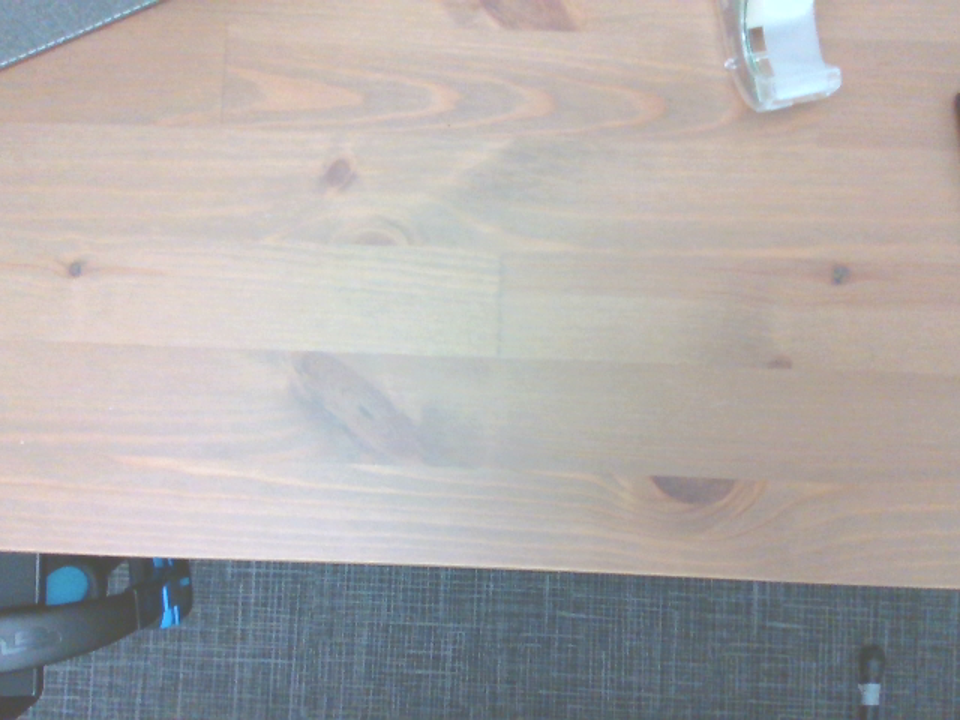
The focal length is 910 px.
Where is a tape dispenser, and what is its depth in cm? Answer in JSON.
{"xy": [779, 54], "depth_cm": 34.6}
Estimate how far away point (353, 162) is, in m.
0.381
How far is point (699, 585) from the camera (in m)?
1.078
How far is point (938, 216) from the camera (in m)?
0.377
